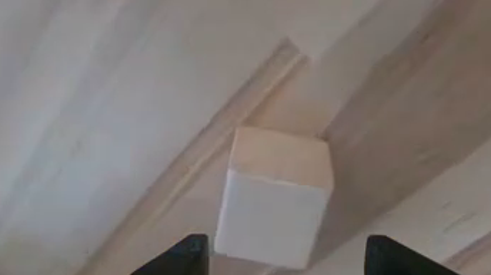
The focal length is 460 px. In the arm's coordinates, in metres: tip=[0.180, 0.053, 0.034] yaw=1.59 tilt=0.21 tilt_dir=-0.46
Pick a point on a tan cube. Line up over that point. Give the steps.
Tan cube: pixel (280, 167)
Spot straight below the gripper: (296, 207)
Offset right in the picture ≈ -0.005 m
Offset up in the picture ≈ 0.008 m
Picture right, in the arm's axes = (cos(yaw), sin(yaw)) = (cos(1.59), sin(1.59)) = (-0.019, 1.000)
Picture up, in the arm's axes = (-sin(yaw), cos(yaw)) = (-1.000, -0.019)
Move = offset right · picture right + offset up · picture up = -0.005 · (-0.019, 1.000) + 0.008 · (-1.000, -0.019) = (-0.008, -0.005) m
Target = tip + move = (0.180, 0.053) + (-0.008, -0.005) = (0.172, 0.048) m
Distance to move = √((-0.008)² + (-0.005)²) = 0.009 m
Lined up before moving (within 0.02 m)? 0.009 < 0.02, so yes
